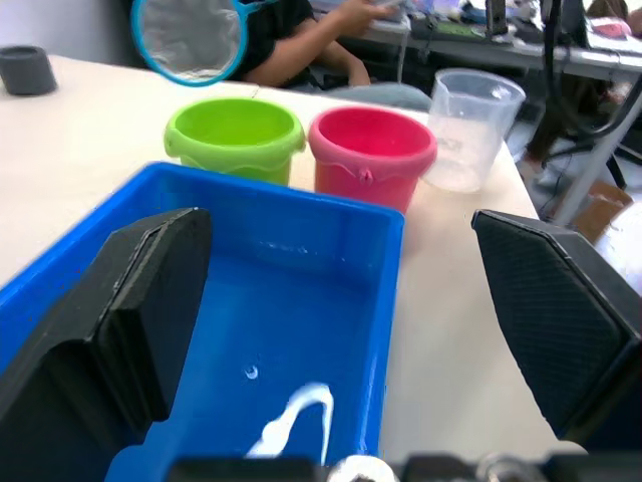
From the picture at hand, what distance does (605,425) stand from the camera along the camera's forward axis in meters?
0.061

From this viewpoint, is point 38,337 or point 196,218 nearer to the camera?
point 38,337

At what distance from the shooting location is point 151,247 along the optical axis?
68 millimetres

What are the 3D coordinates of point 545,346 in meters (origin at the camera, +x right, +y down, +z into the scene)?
(0.042, 0.020, 0.071)

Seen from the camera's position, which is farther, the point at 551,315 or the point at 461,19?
the point at 461,19

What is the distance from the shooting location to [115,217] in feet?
0.882

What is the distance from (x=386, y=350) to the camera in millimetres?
196

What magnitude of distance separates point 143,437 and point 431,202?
41.2 cm

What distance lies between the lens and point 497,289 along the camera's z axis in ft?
0.290

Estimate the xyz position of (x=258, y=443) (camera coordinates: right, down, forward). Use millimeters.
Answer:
(-33, 112, 213)

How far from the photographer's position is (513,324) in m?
0.082

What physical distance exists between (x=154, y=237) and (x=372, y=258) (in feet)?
0.764

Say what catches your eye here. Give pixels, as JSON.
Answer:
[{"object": "clear cup", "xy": [471, 132]}]

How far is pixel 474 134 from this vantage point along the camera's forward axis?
0.419 meters

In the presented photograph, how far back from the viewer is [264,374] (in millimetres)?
242

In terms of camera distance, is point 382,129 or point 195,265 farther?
point 382,129

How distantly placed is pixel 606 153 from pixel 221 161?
48.35 inches

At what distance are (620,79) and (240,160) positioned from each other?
1.127 m
